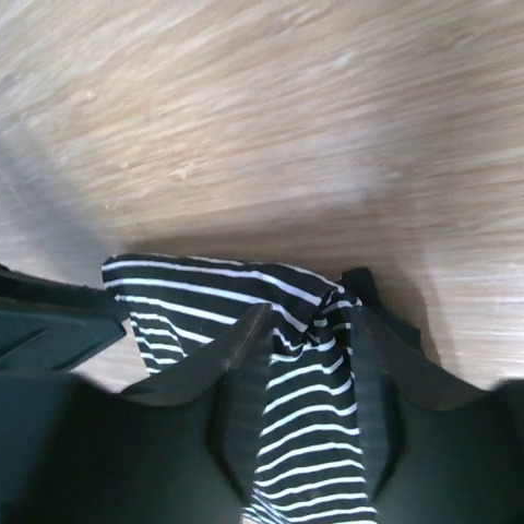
> Distance between end-effector fingertips and the striped cloth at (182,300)?
A: 5.3 cm
B: 7.8 cm
B: 7.8 cm
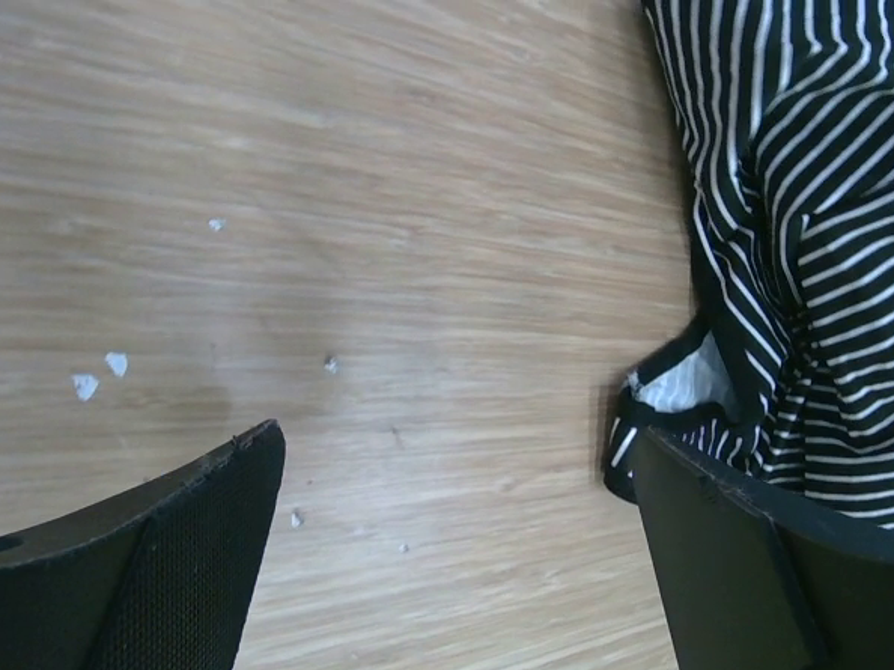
> Distance between end-effector fingertips and the striped cloth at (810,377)?
A: 2.1 cm
B: 9.9 cm
C: 21.4 cm
D: 4.5 cm
C: 21.4 cm
